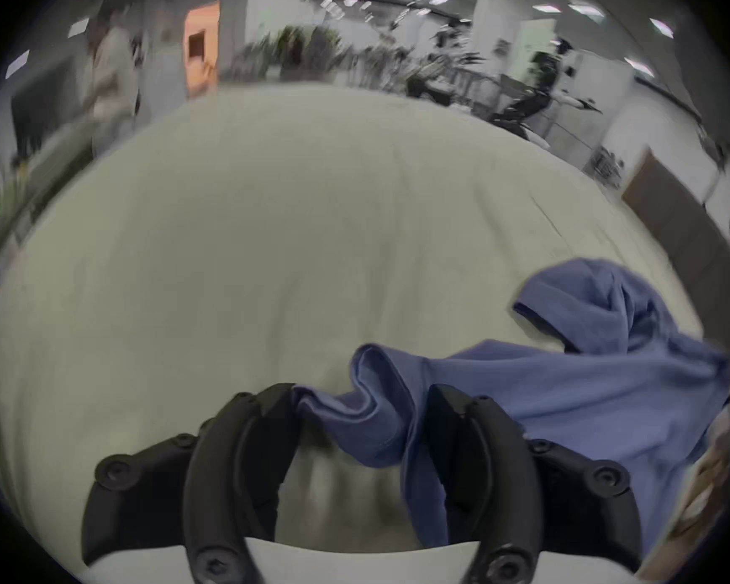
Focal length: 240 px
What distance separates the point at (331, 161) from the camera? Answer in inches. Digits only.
7.6
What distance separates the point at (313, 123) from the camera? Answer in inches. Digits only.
9.8
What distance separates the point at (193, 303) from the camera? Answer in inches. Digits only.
4.1
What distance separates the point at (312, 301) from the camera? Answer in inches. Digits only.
4.5
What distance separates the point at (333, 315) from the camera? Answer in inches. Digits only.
4.4
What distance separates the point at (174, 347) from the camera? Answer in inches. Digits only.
3.5
